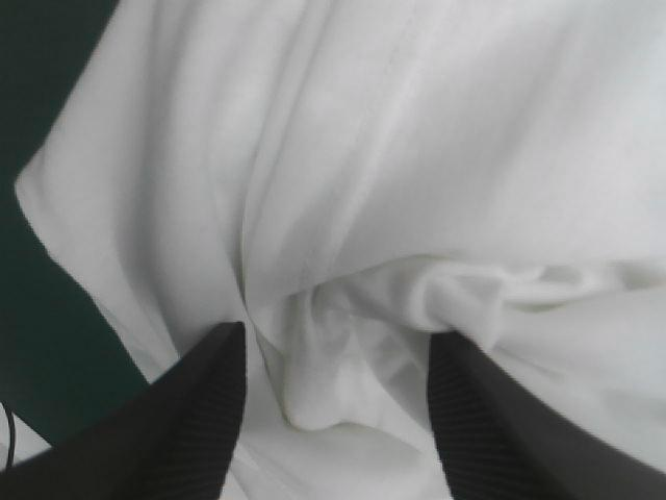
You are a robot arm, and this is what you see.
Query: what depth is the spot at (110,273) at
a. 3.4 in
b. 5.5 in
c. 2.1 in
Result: b
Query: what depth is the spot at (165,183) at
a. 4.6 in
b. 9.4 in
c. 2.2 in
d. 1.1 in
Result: a
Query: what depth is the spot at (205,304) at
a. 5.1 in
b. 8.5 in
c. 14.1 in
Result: a
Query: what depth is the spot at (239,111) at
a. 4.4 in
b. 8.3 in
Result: a
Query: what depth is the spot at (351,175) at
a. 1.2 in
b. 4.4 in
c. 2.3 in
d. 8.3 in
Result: b
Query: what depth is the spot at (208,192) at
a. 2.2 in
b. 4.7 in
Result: b
